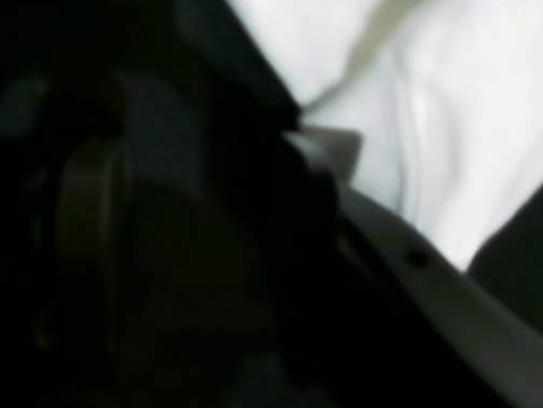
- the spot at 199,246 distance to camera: 0.141 meters.
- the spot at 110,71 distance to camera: 0.116 meters.
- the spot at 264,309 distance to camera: 0.157 meters.
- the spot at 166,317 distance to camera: 0.144 meters.
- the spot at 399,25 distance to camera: 0.133 meters.
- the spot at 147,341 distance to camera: 0.143 meters.
